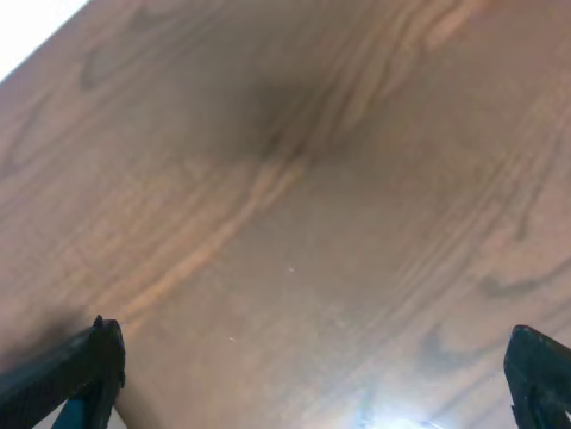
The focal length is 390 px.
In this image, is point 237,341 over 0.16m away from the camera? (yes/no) Yes.
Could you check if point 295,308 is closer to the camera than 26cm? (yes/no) No.
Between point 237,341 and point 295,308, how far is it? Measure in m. The real-world distance between point 295,308 and point 237,341 is approximately 0.062m.
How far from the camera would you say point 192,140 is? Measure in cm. The z-distance from the camera to point 192,140 is 40.8cm.
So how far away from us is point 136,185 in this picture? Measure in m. In this image, the depth of point 136,185 is roughly 0.414m.
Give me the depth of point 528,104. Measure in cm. From where the picture was taken, point 528,104 is about 33.2cm away.
